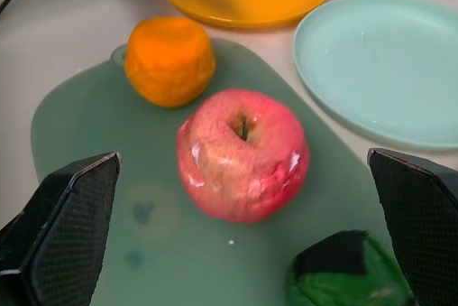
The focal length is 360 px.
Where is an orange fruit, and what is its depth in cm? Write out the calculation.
Position in the image: (169, 60)
Edge pixels: (125, 62), (215, 62)
Apparent size = 215 − 125 = 90 px
Real size ≈ 6.9 cm
Depth = focal length × real size ÷ apparent size = 360 × 6.9 ÷ 90 = 27.6 cm
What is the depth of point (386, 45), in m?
0.35
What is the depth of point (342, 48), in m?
0.35
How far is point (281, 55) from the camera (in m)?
0.34
